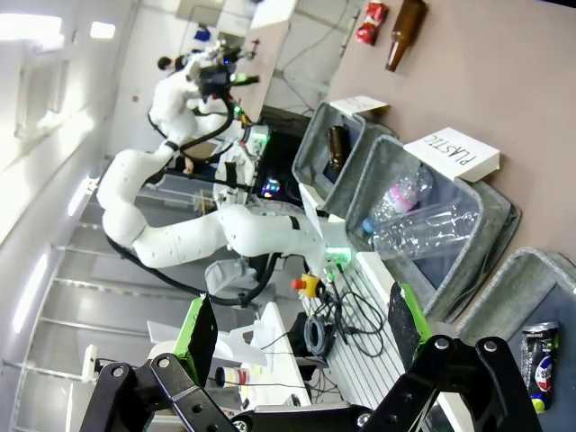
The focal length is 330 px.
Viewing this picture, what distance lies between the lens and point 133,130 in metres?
5.101

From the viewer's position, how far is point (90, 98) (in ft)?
11.316

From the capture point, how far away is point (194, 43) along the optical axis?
15.173ft

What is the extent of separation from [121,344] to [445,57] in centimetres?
325.5

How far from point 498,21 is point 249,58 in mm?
2077

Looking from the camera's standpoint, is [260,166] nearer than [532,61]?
No

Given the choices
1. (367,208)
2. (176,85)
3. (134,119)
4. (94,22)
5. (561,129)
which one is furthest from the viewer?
(134,119)

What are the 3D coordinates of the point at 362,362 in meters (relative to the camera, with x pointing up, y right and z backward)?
(-0.401, 0.213, -0.869)

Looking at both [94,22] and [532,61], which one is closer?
[532,61]

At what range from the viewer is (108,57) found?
3.657 metres

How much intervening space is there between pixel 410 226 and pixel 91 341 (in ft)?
9.987

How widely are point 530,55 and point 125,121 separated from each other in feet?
18.889

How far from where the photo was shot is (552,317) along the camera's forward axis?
0.309 meters

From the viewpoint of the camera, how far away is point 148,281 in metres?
3.581

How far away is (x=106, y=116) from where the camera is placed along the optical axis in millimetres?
4400

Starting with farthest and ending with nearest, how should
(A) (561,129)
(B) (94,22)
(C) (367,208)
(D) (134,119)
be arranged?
(D) (134,119) → (B) (94,22) → (C) (367,208) → (A) (561,129)

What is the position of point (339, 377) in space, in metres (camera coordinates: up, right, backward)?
(-0.492, 0.164, -0.956)

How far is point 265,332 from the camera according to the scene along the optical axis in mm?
1212

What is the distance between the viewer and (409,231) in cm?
58.5

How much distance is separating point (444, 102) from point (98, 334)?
3241 mm

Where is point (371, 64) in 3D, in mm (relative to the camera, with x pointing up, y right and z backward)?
(421, 221, -785)

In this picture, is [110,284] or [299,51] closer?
[299,51]

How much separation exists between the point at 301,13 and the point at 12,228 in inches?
112.98
